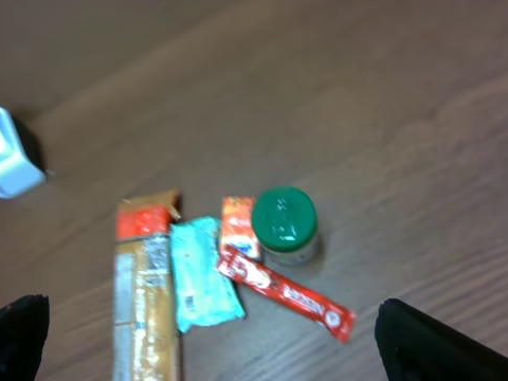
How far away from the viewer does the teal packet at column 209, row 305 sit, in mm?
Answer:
393 millimetres
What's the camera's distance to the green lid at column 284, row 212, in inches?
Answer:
13.5 inches
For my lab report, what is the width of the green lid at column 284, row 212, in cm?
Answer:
6.3 centimetres
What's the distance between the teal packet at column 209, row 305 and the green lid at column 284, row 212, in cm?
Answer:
14.3 centimetres
